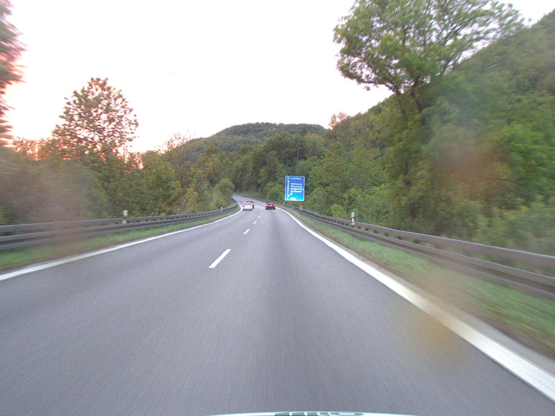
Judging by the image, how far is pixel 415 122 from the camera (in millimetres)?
36401

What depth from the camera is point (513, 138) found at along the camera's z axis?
99.5ft

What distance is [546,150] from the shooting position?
104ft

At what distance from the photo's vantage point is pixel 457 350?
6103mm

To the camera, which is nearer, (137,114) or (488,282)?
(488,282)

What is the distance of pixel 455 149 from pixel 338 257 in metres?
15.3

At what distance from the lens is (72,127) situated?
4354 cm

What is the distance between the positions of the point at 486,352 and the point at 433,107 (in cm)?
2741

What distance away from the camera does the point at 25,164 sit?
22769mm

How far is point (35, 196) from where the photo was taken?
24.0 metres

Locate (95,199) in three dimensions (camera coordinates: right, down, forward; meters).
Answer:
(-10.29, -0.48, 32.02)

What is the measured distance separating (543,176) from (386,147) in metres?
9.65

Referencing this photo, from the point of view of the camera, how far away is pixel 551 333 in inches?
245

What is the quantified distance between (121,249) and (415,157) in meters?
23.1

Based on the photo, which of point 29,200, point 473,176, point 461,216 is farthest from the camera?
point 473,176

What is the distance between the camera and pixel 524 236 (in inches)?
826

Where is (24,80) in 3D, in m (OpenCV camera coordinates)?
(-8.64, -4.16, 19.32)

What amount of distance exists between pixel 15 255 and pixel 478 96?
26745 millimetres

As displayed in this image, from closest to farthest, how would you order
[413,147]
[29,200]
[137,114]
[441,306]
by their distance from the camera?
[441,306]
[29,200]
[413,147]
[137,114]

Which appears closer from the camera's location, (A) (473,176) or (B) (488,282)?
(B) (488,282)

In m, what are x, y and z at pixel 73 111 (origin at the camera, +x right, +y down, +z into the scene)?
(-15.77, -7.08, 43.54)

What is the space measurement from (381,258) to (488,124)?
18135 mm

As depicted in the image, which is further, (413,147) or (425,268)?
(413,147)
